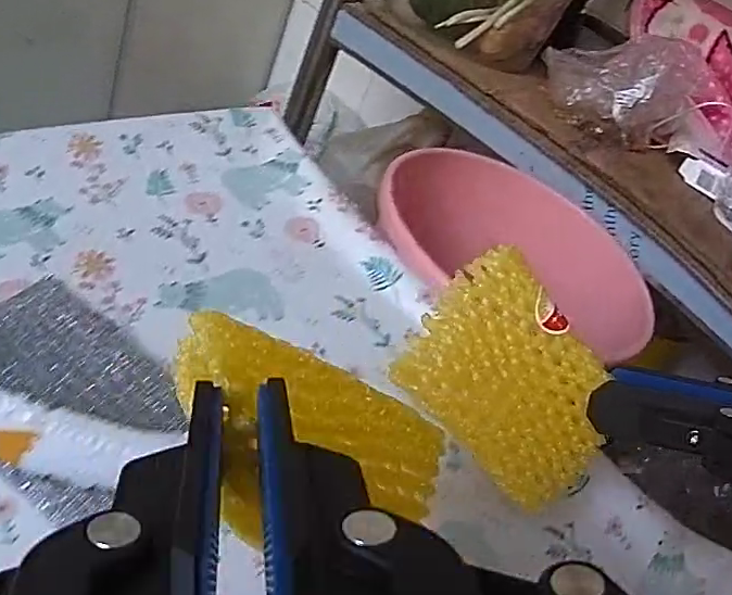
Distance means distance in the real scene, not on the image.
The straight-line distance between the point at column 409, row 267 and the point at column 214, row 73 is 102.9cm.
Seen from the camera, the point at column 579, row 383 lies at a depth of 22.2cm.
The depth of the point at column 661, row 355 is 76.9cm.
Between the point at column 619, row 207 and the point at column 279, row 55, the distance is 98.9cm.
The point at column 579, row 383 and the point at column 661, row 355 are 62.2cm apart.
